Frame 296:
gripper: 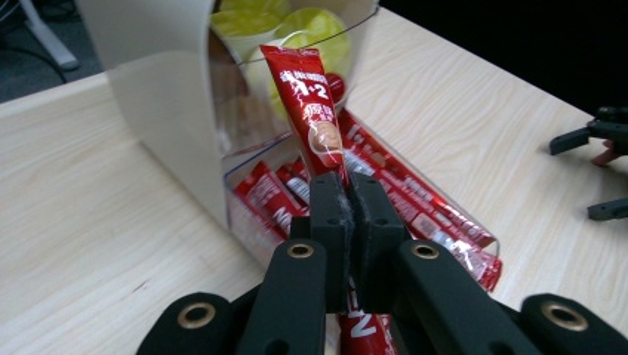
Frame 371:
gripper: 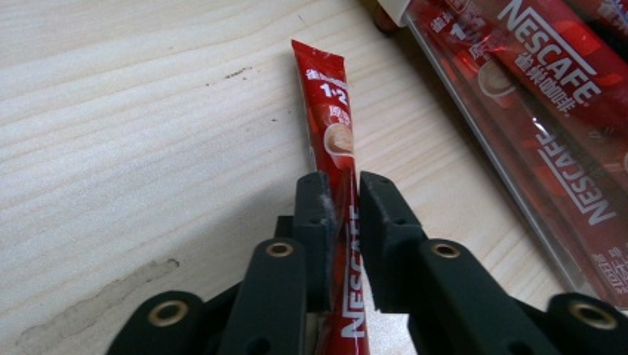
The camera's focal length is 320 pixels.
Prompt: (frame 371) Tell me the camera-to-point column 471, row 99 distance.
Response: 129 millimetres

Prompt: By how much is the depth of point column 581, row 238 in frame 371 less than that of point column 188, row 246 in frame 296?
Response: 135 millimetres

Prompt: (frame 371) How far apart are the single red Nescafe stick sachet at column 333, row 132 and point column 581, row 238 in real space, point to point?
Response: 102 millimetres

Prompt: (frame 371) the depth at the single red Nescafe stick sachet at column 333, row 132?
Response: 104 millimetres

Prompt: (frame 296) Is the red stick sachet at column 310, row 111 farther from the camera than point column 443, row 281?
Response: yes

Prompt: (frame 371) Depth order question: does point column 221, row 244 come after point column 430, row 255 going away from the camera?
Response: yes

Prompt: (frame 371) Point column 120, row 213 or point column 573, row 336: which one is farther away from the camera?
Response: point column 120, row 213

